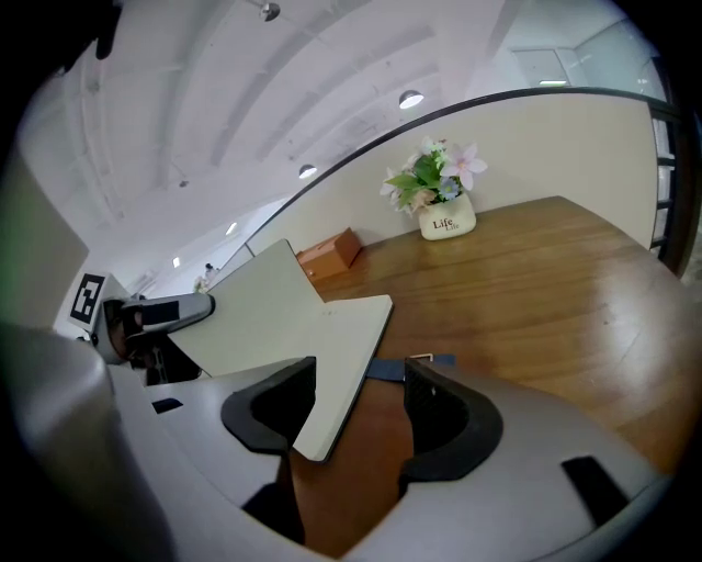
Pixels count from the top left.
(1) What's the distance between the surface at <397, 203> and the surface at <460, 228>?
A. 7 cm B. 14 cm C. 20 cm D. 9 cm
Solution: B
(2) The surface at <320, 367> is how far from the camera?
A. 34 cm B. 18 cm C. 66 cm D. 9 cm
Solution: B
(3) How far from the camera would you say the surface at <460, 228> is?
A. 17 cm B. 10 cm C. 29 cm
Solution: C
(4) What's the z-distance of the surface at <475, 165> from the camera?
A. 39 cm B. 27 cm C. 19 cm D. 57 cm
Solution: C
(5) What is the depth value of the surface at <397, 203>?
A. 64 cm B. 16 cm C. 32 cm
Solution: C
(6) So how far is the surface at <442, 374> from the surface at <317, 148>?
A. 207 cm B. 980 cm C. 584 cm D. 348 cm
Solution: C
(7) The surface at <485, 256> and the surface at <320, 367>: distance?
A. 14 cm B. 28 cm
Solution: B
(8) depth check: the surface at <485, 256> vs the surface at <317, 148>, which is farther
A. the surface at <317, 148> B. the surface at <485, 256>
Solution: A
